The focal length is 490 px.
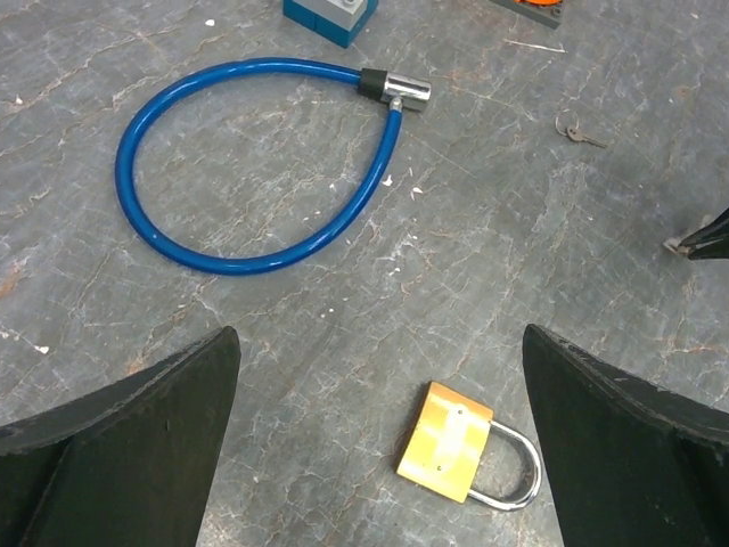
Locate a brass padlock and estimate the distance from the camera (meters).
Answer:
[449, 442], 0.327 meters

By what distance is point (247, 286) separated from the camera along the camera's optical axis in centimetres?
35.3

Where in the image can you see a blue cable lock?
[237,160]

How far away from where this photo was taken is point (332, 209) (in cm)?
38.5

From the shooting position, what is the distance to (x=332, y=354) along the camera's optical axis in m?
0.35

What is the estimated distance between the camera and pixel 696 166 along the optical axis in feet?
1.55

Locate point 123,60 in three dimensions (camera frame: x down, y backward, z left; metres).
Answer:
(-0.167, -0.393, 0.189)

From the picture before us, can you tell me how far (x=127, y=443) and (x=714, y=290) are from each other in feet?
1.63

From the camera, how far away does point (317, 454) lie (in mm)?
326

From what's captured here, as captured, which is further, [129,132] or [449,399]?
[129,132]

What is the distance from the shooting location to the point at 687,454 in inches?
2.60

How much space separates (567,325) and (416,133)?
8.00 inches

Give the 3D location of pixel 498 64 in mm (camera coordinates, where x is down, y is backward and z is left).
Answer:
(-200, -466, -129)

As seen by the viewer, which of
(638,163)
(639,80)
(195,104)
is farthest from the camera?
(639,80)

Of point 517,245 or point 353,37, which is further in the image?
point 353,37

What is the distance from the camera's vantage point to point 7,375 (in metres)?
0.31

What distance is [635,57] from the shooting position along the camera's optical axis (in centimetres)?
50.7

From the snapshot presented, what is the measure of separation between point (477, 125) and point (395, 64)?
92 millimetres

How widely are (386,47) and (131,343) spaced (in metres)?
0.33
